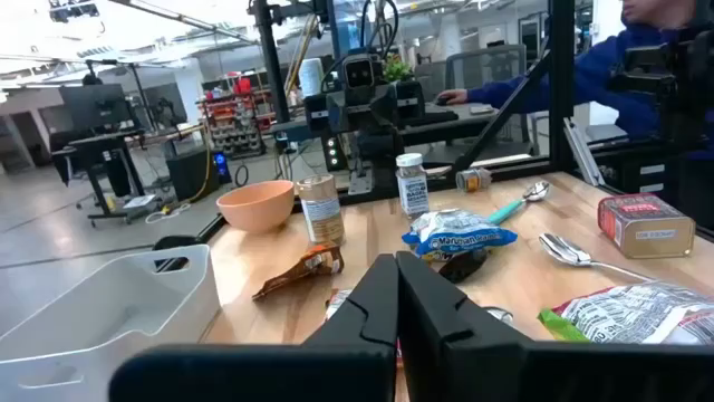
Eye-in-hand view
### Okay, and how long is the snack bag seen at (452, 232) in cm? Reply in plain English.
Best guess, 12.3 centimeters.

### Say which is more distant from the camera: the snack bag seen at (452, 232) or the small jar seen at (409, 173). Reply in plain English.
That would be the small jar.

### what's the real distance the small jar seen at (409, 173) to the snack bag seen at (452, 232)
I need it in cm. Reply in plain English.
Roughly 19.0 centimeters.

